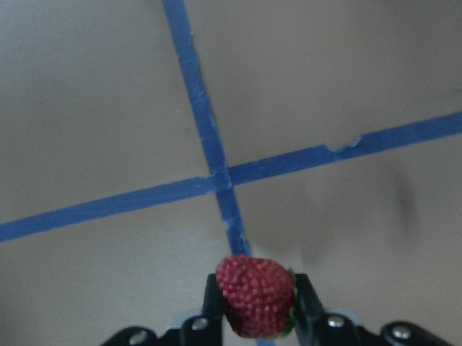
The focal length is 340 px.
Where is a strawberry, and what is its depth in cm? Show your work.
Pixel: (257, 287)
Endpoints: (224, 296), (294, 296)
Apparent span = 294 - 224 = 70 px
Real span ≈ 2.9 cm
Distance = focal length · real span / apparent span = 340 · 2.9 / 70 = 14.1 cm
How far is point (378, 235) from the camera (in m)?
0.166
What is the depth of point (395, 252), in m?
0.166
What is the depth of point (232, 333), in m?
0.182
